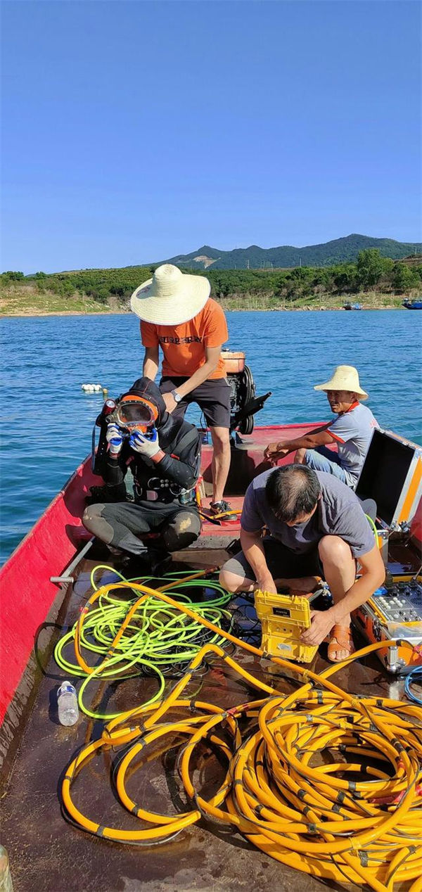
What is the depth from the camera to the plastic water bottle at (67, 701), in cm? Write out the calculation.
Edge pixels: (65, 680), (69, 727)
Physical span across the view ≈ 20.1 cm
Apparent span = √((69 − 65)² + (727 − 680)²) = 47 px
Focal length ≈ 600 px
Distance from the camera = focal length × physical span ÷ apparent span = 600 × 20.1 ÷ 47 = 256.6 cm
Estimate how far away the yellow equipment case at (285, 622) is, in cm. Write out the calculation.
Edge pixels: (285, 595), (285, 660)
Physical span across the view ≈ 30.1 cm
Apparent span = 660 − 595 = 65 px
Distance from the camera = focal length × physical span ÷ apparent span = 600 × 30.1 ÷ 65 = 277.8 cm
